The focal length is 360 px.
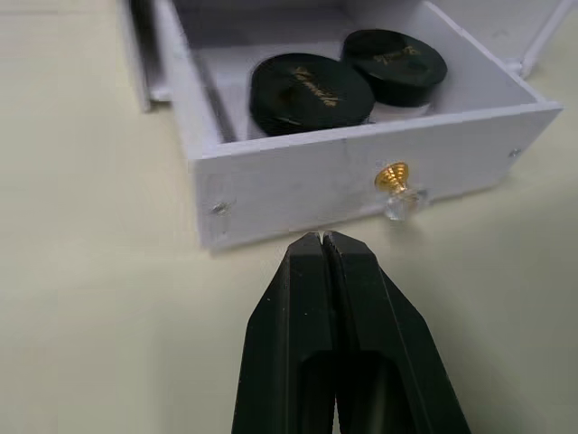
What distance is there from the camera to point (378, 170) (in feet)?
0.437

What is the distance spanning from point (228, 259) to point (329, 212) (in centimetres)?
4.4

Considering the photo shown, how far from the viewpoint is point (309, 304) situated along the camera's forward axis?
0.210ft

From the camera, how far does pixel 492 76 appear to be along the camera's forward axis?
16.2cm

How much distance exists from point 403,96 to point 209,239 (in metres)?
0.108

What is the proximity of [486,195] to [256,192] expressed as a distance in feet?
0.395

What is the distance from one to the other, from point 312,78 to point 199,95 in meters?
0.054

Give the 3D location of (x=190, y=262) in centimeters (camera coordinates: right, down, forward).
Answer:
(-3.7, 1.8, 13.4)

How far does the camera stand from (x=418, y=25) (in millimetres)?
195

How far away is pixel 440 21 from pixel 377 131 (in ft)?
0.363

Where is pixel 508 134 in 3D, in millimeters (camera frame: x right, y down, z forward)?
(93, -34, 148)

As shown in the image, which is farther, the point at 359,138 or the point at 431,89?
the point at 431,89

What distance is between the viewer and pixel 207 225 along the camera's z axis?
0.126 m

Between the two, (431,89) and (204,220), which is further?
(431,89)

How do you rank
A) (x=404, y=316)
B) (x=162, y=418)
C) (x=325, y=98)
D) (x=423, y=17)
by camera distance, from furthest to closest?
(x=423, y=17) > (x=325, y=98) > (x=162, y=418) > (x=404, y=316)

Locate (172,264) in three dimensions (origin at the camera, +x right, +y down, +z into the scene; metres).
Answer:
(-0.043, 0.018, 0.133)

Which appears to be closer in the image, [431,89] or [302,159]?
[302,159]

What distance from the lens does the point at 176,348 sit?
11.1 centimetres

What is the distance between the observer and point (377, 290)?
0.222 feet

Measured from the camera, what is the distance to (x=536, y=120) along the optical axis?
146 millimetres

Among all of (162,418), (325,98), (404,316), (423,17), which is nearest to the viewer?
(404,316)

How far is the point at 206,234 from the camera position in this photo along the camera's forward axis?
0.130 meters

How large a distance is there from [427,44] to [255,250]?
14.1 cm
